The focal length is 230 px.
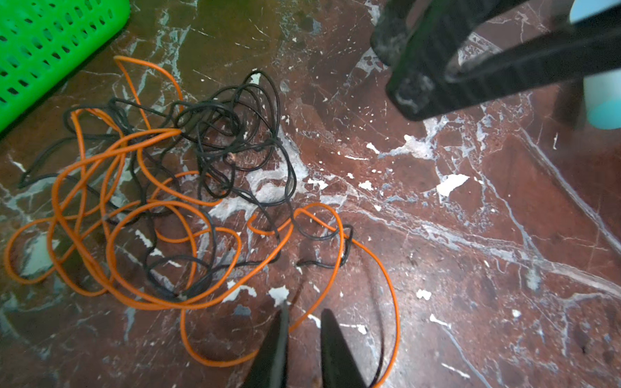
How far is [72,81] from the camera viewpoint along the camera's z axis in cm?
15.2

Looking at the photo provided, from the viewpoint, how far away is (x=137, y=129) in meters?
0.147

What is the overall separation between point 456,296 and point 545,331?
53 millimetres

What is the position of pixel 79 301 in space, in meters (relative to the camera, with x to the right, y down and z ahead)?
(-0.114, 0.049, 0.112)

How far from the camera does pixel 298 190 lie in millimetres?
147

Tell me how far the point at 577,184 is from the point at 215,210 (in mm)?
257

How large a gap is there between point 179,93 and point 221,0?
100 mm

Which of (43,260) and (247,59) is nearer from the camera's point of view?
(43,260)

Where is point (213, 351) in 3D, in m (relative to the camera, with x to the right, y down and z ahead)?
(-0.047, 0.072, 0.113)

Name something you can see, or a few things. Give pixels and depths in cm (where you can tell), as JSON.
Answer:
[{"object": "orange cable", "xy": [397, 307]}, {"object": "marble table", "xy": [477, 235], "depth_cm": 15.2}, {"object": "black cable", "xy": [225, 127]}]

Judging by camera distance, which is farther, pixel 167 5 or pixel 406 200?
pixel 167 5

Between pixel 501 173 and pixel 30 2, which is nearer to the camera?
pixel 30 2

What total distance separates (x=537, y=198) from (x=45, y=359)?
0.295m

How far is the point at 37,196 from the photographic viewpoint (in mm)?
126

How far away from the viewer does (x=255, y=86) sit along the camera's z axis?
169 mm

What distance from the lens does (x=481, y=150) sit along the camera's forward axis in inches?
6.94

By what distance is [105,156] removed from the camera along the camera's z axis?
0.380 feet

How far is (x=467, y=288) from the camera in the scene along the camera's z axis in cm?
14.0
